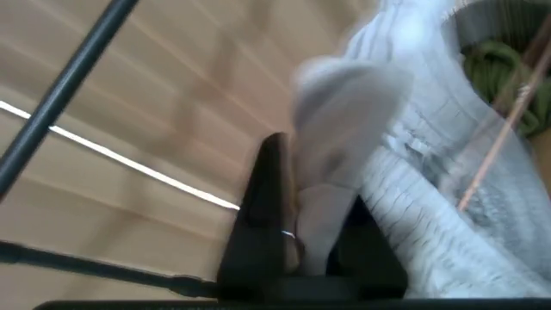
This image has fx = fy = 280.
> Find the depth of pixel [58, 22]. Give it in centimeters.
Looks like 51.0 centimeters.
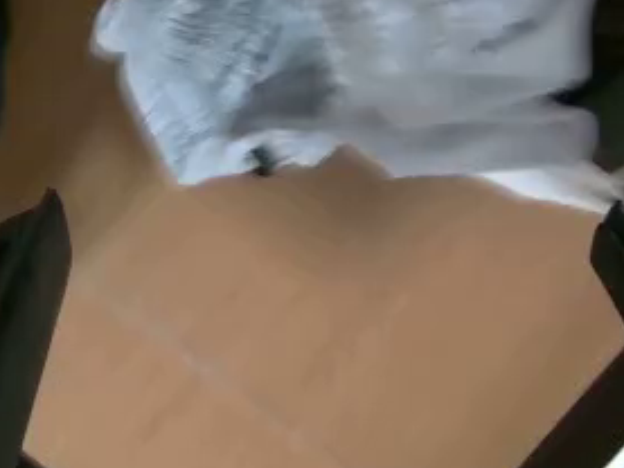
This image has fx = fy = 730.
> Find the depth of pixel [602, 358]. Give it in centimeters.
Looks like 88.5 centimeters.
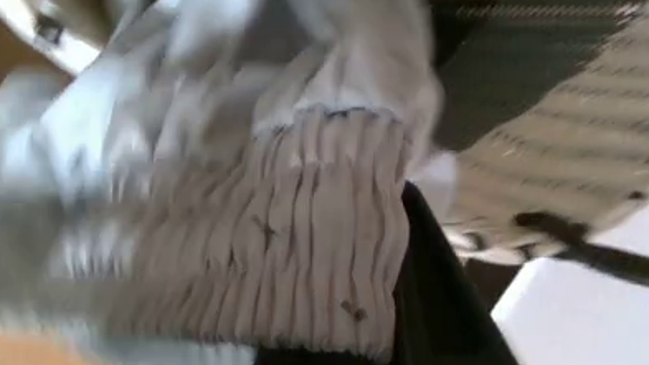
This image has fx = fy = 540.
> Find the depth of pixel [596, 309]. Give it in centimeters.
Looks like 75.8 centimeters.
